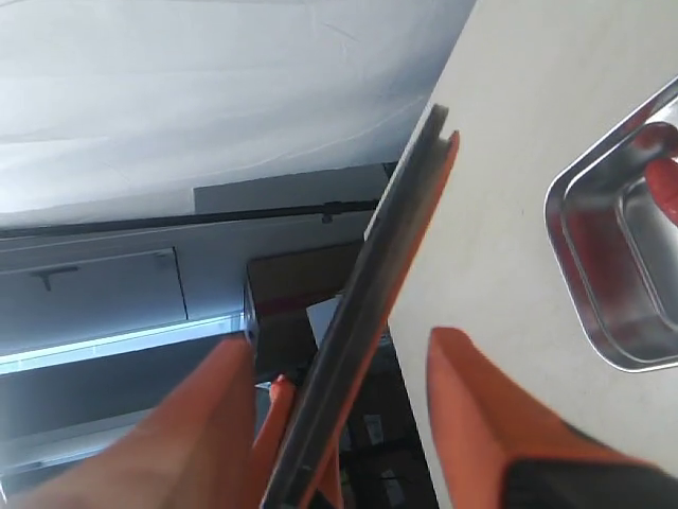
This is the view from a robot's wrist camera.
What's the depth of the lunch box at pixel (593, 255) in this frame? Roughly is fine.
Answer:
16 in
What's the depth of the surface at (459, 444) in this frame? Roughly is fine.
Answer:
3 in
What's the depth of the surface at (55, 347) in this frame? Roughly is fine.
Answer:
85 in
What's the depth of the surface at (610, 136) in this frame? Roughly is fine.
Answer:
14 in
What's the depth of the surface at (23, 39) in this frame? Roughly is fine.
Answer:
21 in
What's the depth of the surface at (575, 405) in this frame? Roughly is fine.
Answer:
20 in
